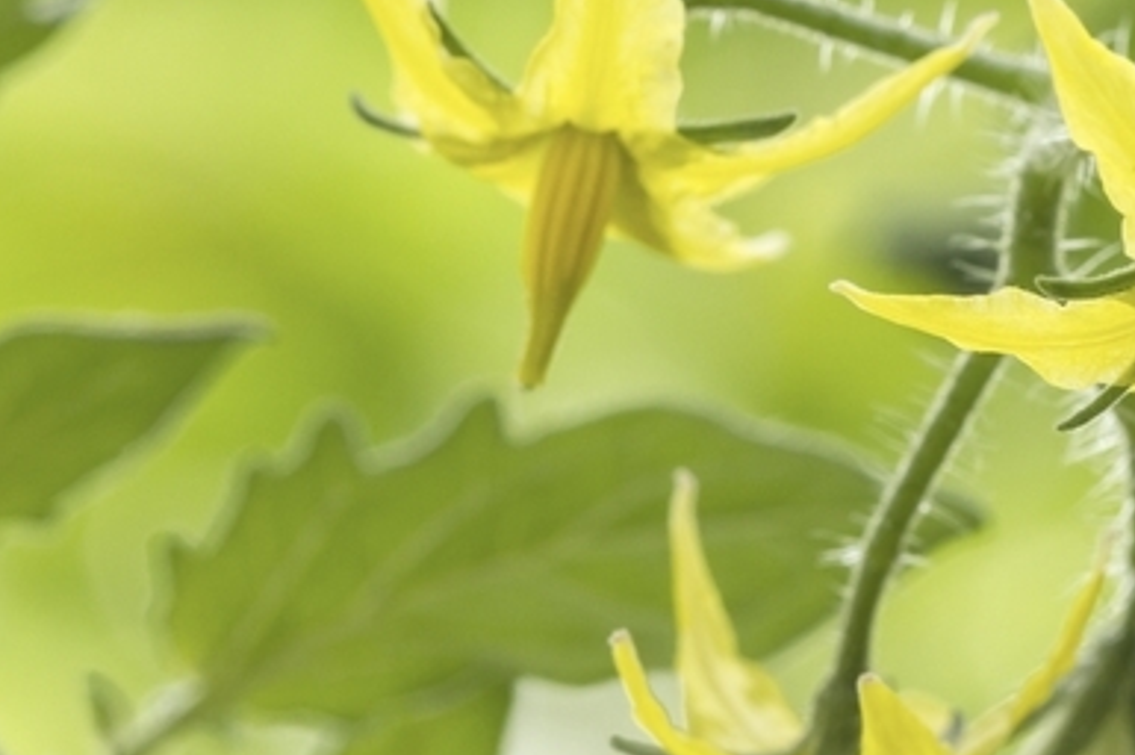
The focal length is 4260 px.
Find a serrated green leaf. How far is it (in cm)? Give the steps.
Location: (505, 552)
Opposite edges: (169, 617), (965, 505)
Apparent span = √((965 − 169)² + (617 − 505)²) = 804 px
Physical span ≈ 2.6 cm
Distance from the camera = focal length × physical span / apparent span = 4260 × 2.6 / 804 = 13.8 cm
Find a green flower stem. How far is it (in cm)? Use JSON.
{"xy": [921, 482], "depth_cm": 12.3}
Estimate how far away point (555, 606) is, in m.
0.140
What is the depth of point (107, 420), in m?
0.143
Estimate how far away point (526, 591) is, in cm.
14.0
